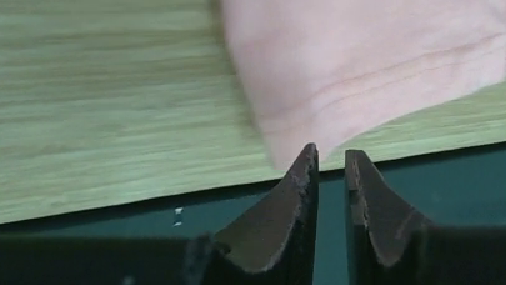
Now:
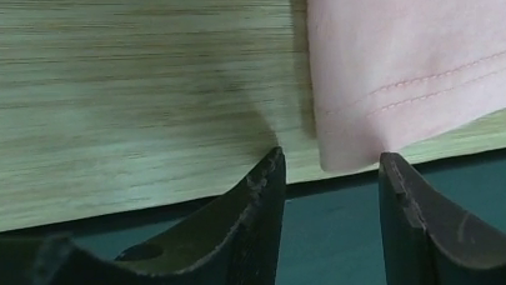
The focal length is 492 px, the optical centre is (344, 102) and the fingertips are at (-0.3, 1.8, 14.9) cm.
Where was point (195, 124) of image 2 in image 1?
[143, 134]
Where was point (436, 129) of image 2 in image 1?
[350, 132]
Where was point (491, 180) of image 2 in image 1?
[417, 183]
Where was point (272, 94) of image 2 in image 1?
[207, 108]
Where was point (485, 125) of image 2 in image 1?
[401, 133]
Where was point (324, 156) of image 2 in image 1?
[272, 158]
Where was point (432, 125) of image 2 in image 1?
[346, 128]
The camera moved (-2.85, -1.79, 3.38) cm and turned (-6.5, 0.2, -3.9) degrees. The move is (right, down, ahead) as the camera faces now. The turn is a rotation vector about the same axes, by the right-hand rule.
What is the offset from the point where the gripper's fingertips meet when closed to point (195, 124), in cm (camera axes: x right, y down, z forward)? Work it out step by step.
Same point in image 1: (143, 134)
Lens distortion: small
Corrected for the turn = (143, 134) rotated by (6.5, -0.2, 3.9) degrees = (141, 64)
Parallax in y = 64 - 124 = -60 px
Pixels from centre = 64 - 102 = -38 px
Depth = (focal length · move down - pixels from centre · move ahead) / parallax = (492 · (-1.79) - (-38) · 3.38) / (-60) = (-880.68 - (-128.44)) / (-60) = -752.24 / (-60) = 12.5 cm
Right of the camera = (x - centre x) · depth / focal length = (195 - 344) · 12.5 / 492 = -3.8 cm
Down from the camera = (y - centre y) · depth / focal length = (124 - 102) · 12.5 / 492 = 0.6 cm
Offset = (right, down, depth) - fingertips = (-3.8, 0.6, 12.5) - (-0.3, 1.8, 14.9) = (-3.5, -1.2, -2.4) cm
Would the fingertips close on that exact spot? no
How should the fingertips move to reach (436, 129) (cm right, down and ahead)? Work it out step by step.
Same point in image 1: (350, 132)
Lens distortion: small
Corrected for the turn = (350, 132) rotated by (6.5, -0.2, 3.9) degrees = (348, 76)
Parallax in x = 348 - 436 = -88 px
Pixels from centre = 348 - 344 = 4 px
Depth = (focal length · move right - pixels from centre · move ahead) / parallax = (492 · (-2.85) - 4 · 3.38) / (-88) = (-1402.2 - 13.52) / (-88) = -1415.72 / (-88) = 16.1 cm
Right of the camera = (x - centre x) · depth / focal length = (436 - 344) · 16.1 / 492 = 3.0 cm
Down from the camera = (y - centre y) · depth / focal length = (129 - 102) · 16.1 / 492 = 0.9 cm
Offset = (right, down, depth) - fingertips = (3.0, 0.9, 16.1) - (-0.3, 1.8, 14.9) = (3.3, -0.9, 1.2) cm
Would the fingertips close on that exact spot? maybe
